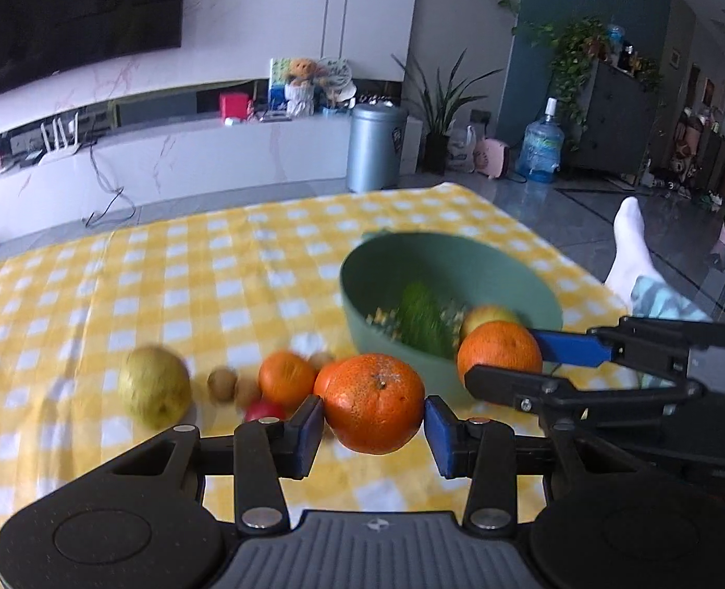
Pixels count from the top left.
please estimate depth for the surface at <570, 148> 2.31 m
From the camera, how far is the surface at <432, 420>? 0.12 m
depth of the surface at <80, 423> 0.25 m
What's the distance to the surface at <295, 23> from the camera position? 1.53 m
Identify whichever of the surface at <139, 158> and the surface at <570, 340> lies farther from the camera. the surface at <139, 158>
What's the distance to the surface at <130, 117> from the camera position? 1.48 m
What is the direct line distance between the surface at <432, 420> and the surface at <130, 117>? 1.99 m
